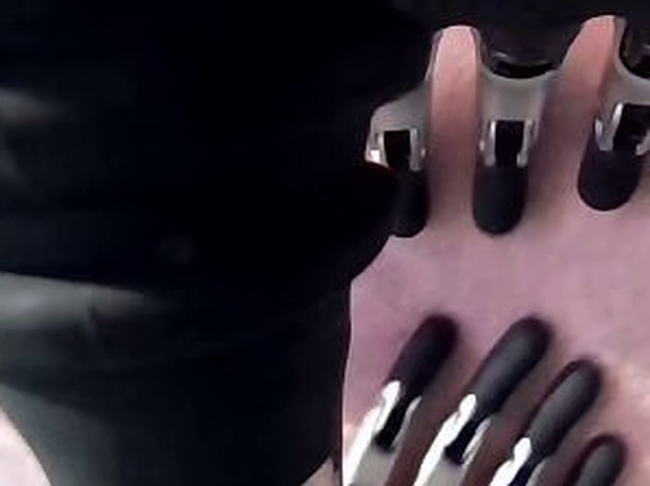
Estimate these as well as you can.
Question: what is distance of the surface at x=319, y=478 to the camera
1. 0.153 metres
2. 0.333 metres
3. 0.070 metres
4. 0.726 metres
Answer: 3

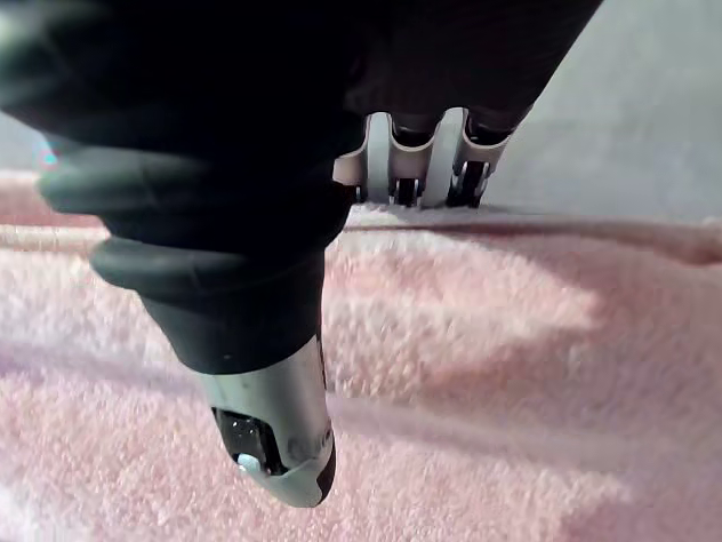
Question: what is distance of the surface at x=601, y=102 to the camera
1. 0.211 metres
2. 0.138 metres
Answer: 2

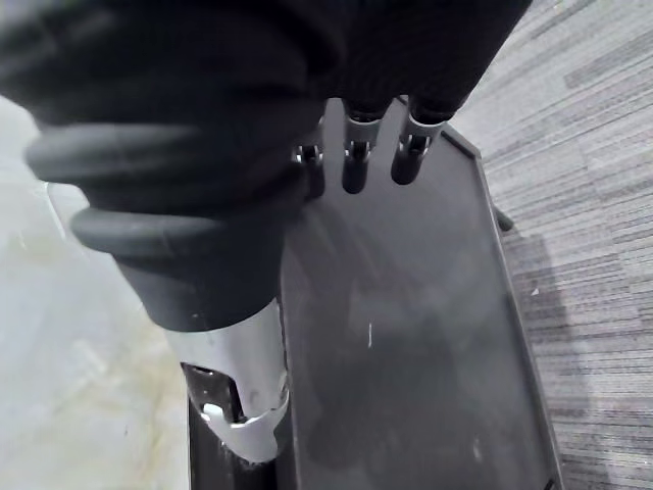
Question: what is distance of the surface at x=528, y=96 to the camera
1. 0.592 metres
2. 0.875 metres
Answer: 1

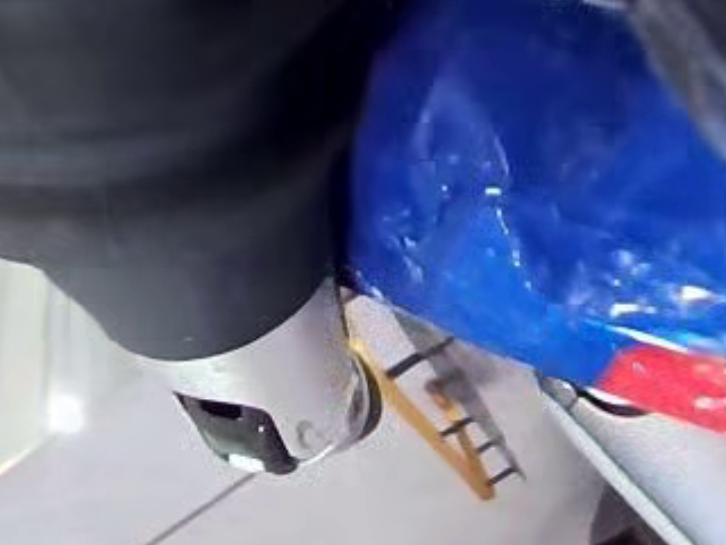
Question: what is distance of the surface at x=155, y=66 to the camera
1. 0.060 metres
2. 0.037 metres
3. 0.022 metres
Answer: 1

